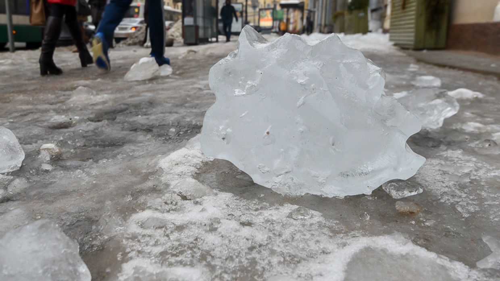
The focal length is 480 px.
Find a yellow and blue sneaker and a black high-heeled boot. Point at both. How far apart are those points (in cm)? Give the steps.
Yellow and blue sneaker: pixel (100, 52), depth ≈ 315.5 cm
Black high-heeled boot: pixel (50, 46), depth ≈ 314.5 cm
Gap across the image ≈ 33.3 cm
Depth gap = 315.5 − 314.5 = 1.0 cm
Distance = √(gap across the image² + depth gap²) = √(33.3² + 1.0²) = 33.3 cm
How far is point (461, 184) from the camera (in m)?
1.57
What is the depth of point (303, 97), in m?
1.54
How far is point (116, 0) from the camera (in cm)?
307.8
